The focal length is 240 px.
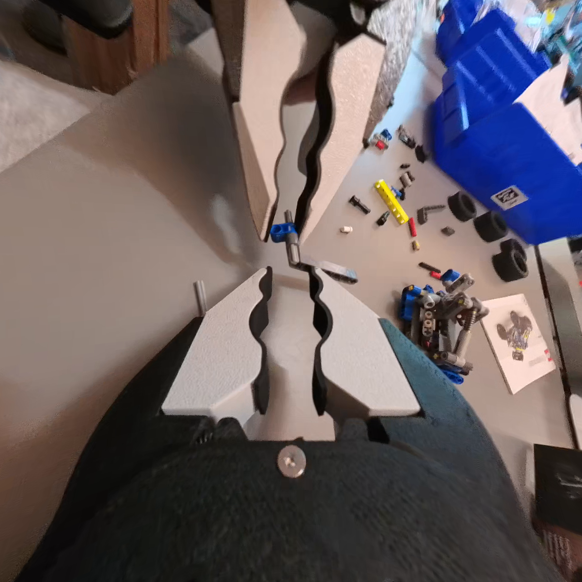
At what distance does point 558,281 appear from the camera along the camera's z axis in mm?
457

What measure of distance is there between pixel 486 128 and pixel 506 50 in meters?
0.208

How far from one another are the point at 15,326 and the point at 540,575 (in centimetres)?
17.9

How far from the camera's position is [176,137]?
176mm

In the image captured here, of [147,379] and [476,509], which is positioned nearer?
[476,509]

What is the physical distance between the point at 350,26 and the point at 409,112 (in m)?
0.352

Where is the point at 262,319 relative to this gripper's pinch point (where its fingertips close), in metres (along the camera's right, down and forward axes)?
(-0.012, 0.027, -0.047)

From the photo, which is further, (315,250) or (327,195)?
(315,250)

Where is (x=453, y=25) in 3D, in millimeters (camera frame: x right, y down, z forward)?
(358, -588, 540)

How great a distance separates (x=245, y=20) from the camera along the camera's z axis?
98mm

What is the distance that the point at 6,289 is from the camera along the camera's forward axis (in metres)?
0.111

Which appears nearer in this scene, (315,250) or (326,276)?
(326,276)

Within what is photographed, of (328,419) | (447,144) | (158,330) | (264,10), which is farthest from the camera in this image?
(447,144)

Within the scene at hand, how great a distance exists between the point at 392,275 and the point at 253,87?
0.192m

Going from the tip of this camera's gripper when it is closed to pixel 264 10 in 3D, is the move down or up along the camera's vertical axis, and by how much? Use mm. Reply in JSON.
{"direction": "up", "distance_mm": 99}

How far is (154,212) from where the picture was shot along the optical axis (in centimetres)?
15.3

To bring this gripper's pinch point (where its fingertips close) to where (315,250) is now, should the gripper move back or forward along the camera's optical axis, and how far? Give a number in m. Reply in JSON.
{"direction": "forward", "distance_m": 0.052}

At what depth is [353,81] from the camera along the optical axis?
11.8 cm

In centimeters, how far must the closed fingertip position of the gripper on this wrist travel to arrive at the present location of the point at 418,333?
13.8

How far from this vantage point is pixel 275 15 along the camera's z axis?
0.100m

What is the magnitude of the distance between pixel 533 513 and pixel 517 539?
1.001 ft

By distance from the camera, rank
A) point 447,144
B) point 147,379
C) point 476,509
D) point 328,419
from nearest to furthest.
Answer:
point 476,509, point 147,379, point 328,419, point 447,144

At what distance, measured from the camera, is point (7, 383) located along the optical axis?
0.102 metres

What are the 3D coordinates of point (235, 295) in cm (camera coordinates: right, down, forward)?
(-2.4, 0.2, 10.6)

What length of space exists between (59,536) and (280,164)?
0.772 ft

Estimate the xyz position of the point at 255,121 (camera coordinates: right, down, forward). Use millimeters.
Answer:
(-16, -78, 112)

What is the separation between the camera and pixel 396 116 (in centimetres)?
35.7
